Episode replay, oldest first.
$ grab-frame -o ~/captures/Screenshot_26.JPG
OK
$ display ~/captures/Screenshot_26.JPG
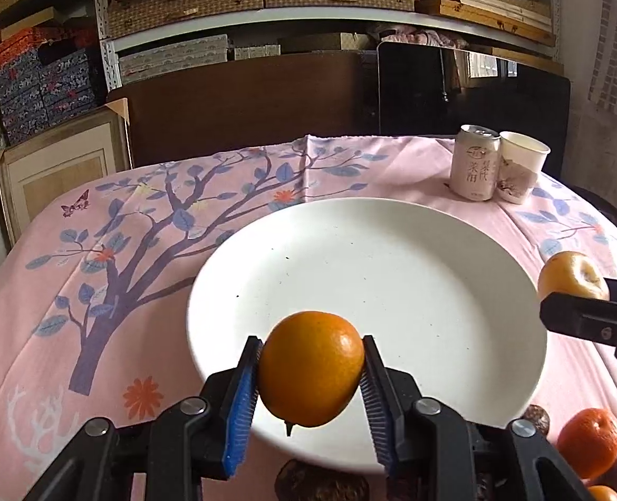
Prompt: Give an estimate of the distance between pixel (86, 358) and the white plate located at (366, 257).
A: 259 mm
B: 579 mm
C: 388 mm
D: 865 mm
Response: A

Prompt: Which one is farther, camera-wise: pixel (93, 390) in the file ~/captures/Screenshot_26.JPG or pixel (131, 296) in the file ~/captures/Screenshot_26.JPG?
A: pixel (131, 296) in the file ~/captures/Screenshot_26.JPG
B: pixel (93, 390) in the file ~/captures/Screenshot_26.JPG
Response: A

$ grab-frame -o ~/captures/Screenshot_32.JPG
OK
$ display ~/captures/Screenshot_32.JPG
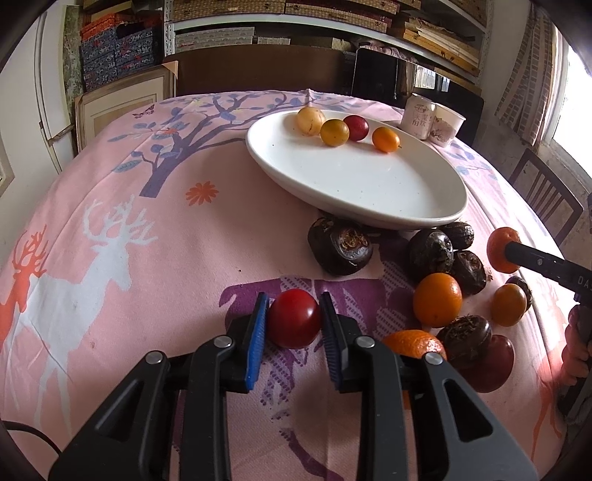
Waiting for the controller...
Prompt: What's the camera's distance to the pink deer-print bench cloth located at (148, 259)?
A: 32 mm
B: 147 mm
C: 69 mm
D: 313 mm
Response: B

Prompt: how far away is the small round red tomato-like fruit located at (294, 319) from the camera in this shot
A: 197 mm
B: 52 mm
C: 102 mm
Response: C

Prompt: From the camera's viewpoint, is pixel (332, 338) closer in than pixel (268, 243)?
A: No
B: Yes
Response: B

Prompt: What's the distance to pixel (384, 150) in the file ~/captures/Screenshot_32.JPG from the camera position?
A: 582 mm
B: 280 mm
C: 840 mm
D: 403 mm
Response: B

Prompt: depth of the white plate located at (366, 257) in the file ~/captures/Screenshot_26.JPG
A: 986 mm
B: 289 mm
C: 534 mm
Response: B

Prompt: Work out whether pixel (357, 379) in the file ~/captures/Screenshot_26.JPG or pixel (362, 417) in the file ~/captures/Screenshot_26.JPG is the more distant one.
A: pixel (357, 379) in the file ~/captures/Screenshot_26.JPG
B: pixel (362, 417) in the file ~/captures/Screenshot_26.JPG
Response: B

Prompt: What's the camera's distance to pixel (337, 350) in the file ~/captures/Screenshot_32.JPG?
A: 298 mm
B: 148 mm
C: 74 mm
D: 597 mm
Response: C

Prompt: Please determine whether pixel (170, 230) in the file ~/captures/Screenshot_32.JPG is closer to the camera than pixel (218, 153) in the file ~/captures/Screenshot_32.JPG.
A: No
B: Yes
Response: B

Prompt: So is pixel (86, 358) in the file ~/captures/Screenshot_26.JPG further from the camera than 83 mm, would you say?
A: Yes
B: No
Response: A

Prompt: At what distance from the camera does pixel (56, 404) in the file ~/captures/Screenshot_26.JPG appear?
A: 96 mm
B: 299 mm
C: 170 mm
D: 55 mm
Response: C

